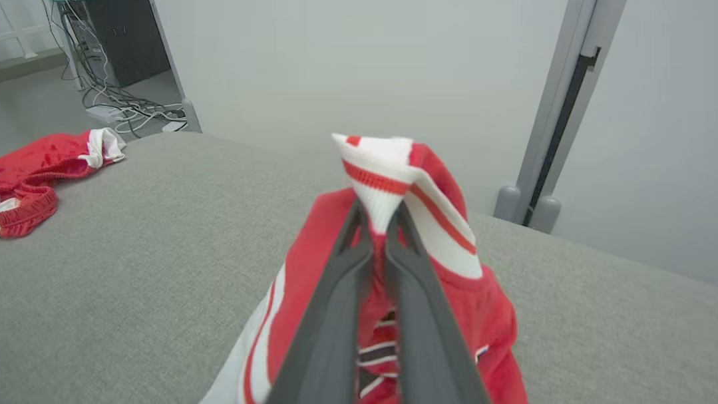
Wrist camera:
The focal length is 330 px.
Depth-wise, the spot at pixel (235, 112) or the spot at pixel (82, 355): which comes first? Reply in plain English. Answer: Comparing how far the spot at pixel (235, 112) and the spot at pixel (82, 355) are from the camera, the nearer is the spot at pixel (82, 355).
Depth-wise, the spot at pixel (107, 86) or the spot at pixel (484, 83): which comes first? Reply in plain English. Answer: Comparing how far the spot at pixel (107, 86) and the spot at pixel (484, 83) are from the camera, the nearer is the spot at pixel (484, 83).
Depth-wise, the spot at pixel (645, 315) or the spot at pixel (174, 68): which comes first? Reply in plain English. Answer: Comparing how far the spot at pixel (645, 315) and the spot at pixel (174, 68) are from the camera, the nearer is the spot at pixel (645, 315).
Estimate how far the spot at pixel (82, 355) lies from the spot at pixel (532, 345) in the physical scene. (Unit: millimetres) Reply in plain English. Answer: In the real scene, the spot at pixel (532, 345) and the spot at pixel (82, 355) are separated by 324mm, point to point.
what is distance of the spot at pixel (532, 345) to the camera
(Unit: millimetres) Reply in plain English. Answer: The depth of the spot at pixel (532, 345) is 227mm.
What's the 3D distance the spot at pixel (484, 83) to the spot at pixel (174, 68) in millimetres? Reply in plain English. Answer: Taking depth into account, the spot at pixel (484, 83) and the spot at pixel (174, 68) are 903mm apart.
